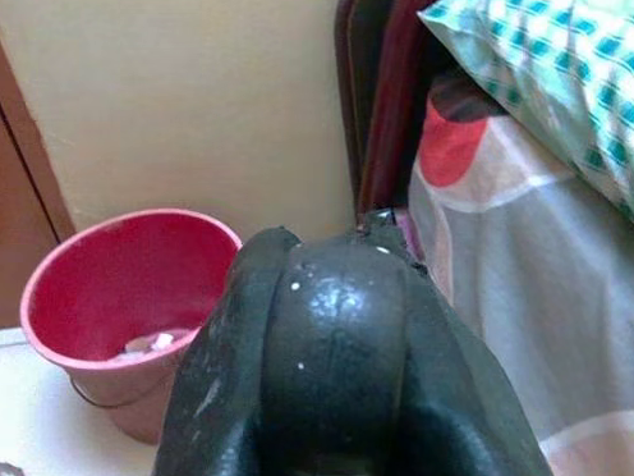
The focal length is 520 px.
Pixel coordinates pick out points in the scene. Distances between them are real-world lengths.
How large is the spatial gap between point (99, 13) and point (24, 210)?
332 mm

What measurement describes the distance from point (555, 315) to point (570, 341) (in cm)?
2.2

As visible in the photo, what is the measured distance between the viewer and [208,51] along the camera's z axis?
640 millimetres

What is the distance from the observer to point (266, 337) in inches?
2.39

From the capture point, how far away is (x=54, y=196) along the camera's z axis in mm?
743

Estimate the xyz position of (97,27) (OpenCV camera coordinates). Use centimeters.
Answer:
(-26.4, -25.3, 59.8)

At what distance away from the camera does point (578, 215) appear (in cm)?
39.8

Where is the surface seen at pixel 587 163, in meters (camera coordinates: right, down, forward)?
(0.193, -0.054, 0.382)

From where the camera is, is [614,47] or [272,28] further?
[272,28]

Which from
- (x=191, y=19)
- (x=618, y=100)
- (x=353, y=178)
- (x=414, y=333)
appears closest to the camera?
(x=414, y=333)

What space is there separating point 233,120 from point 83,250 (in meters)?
0.285

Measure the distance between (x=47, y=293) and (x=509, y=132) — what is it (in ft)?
1.985

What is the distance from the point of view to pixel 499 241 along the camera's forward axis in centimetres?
47.3

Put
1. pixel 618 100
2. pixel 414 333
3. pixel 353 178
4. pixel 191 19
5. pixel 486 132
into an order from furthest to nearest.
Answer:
pixel 353 178 → pixel 191 19 → pixel 486 132 → pixel 618 100 → pixel 414 333

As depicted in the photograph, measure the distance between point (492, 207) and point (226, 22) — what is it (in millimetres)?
386

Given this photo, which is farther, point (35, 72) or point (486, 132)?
point (35, 72)

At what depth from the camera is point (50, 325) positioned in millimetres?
679

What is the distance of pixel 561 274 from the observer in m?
0.405

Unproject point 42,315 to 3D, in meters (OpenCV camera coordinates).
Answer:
(-0.365, 0.103, 0.671)

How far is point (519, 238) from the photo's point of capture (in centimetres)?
44.8

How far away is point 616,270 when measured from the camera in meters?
0.365

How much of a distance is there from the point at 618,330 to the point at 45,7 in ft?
2.130

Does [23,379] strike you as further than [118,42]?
Yes
